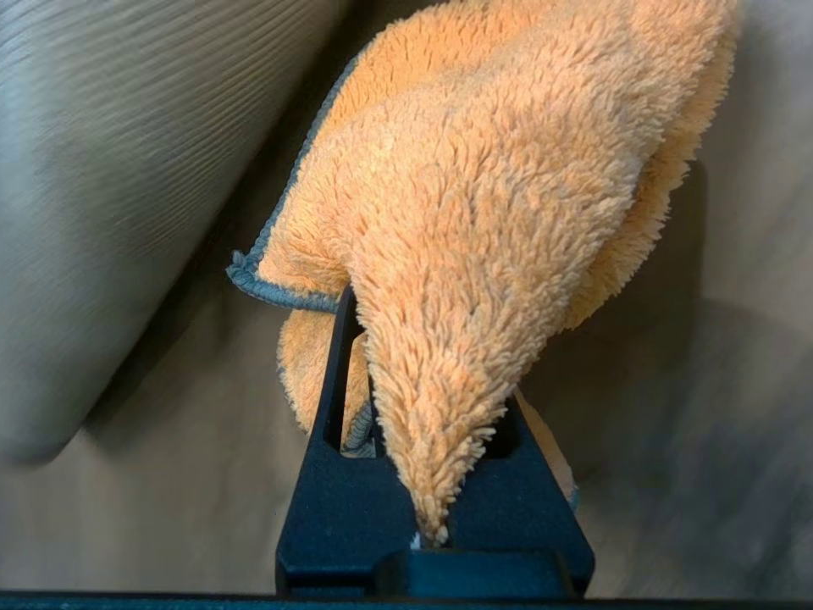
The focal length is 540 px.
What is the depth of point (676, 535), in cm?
17.6
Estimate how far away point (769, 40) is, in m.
0.131
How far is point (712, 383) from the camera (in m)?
0.158
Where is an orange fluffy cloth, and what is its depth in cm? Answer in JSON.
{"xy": [513, 119], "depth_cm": 8.8}
